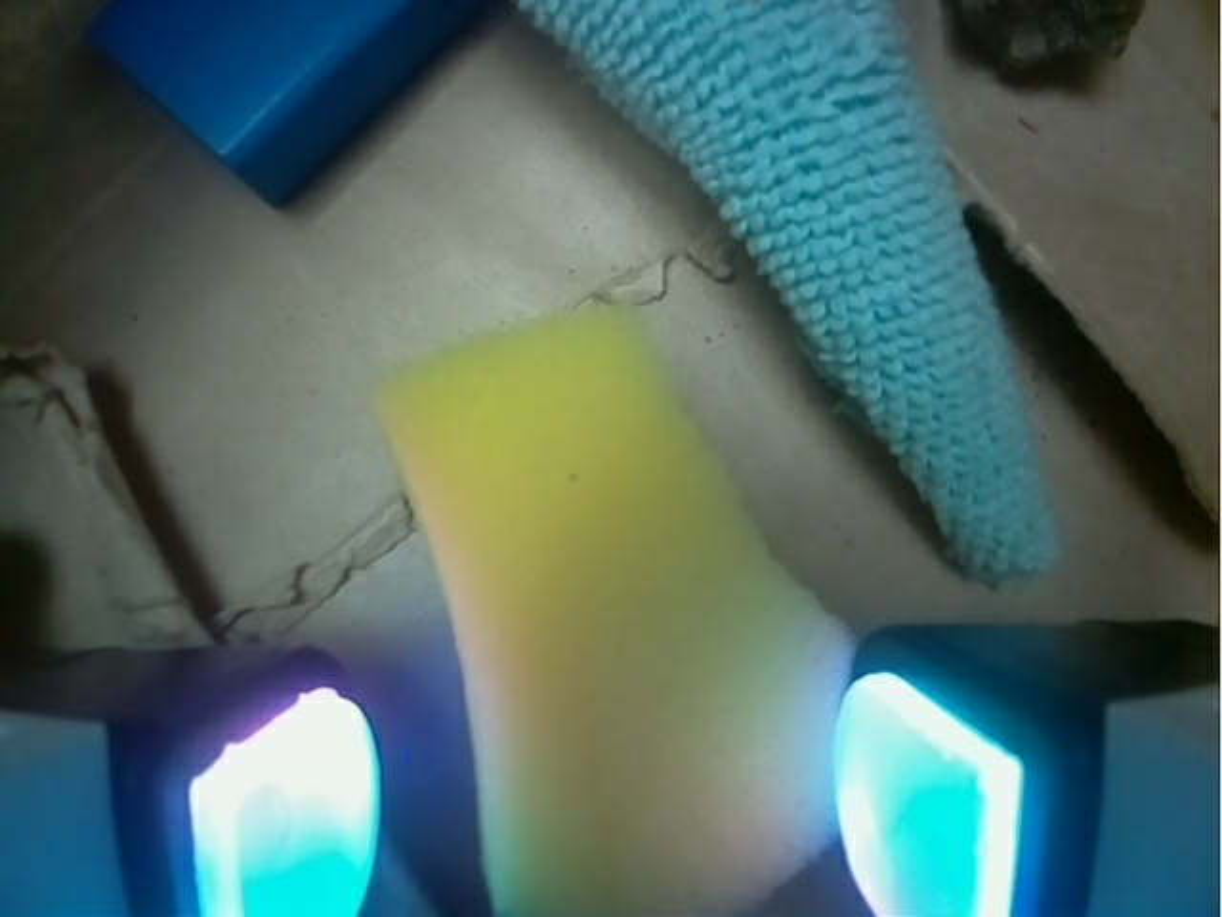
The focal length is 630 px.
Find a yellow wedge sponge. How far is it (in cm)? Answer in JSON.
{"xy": [575, 593], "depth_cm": 8.3}
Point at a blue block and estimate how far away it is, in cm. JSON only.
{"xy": [270, 79], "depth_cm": 7.3}
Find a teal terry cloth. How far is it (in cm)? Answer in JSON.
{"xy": [881, 232], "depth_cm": 6.1}
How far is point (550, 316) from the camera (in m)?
0.088
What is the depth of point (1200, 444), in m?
0.073
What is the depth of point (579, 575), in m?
0.083
